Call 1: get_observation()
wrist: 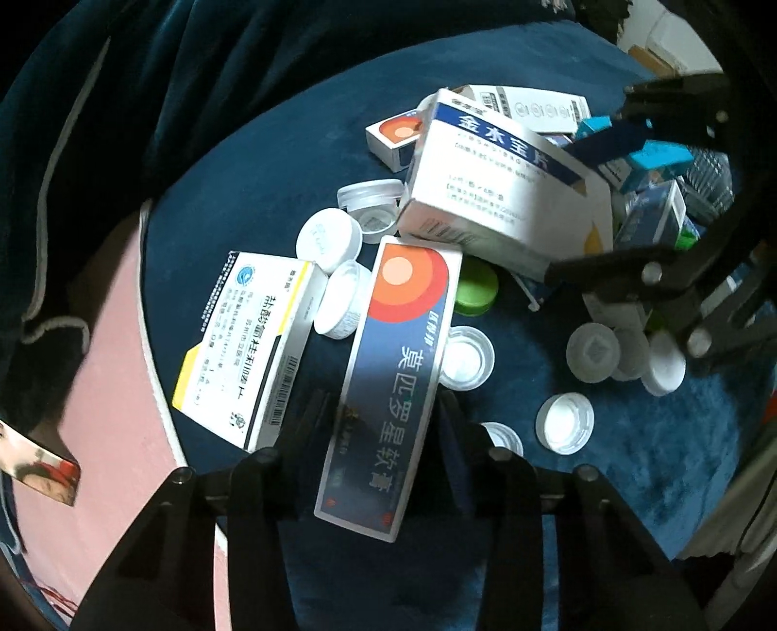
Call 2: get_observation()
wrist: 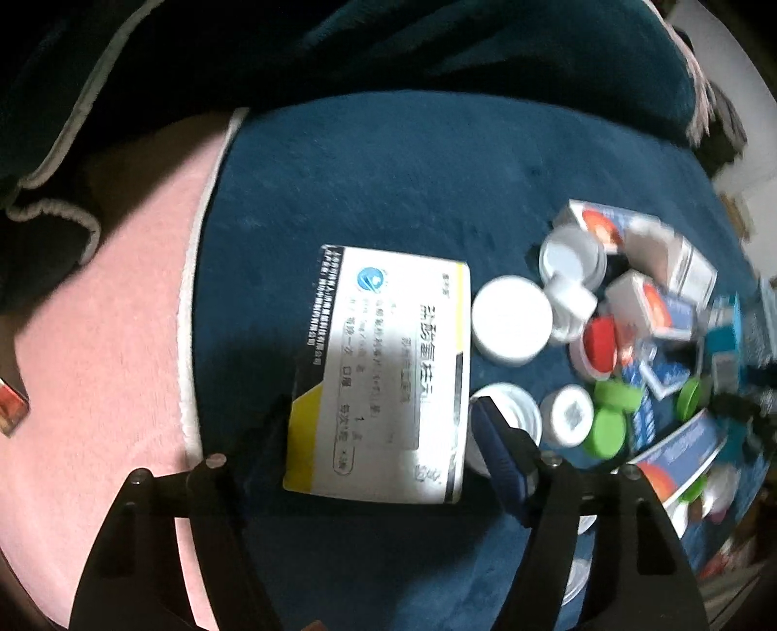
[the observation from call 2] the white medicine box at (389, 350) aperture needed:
2.3 inches
